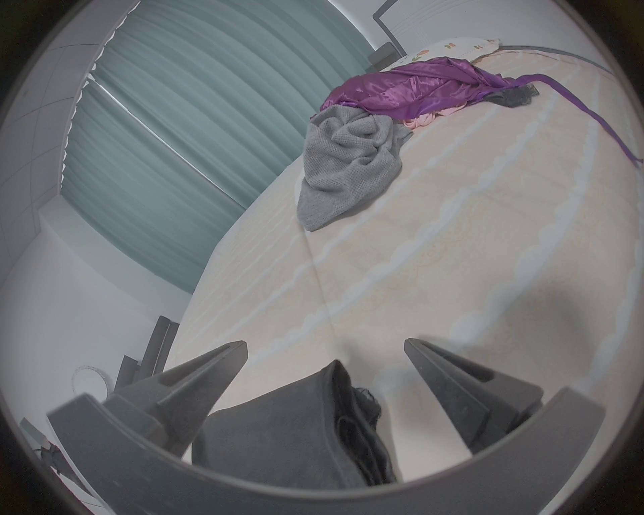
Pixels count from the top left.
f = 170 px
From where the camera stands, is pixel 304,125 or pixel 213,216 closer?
Pixel 304,125
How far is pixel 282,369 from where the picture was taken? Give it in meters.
0.155 m
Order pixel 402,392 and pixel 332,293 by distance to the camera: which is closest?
Pixel 402,392
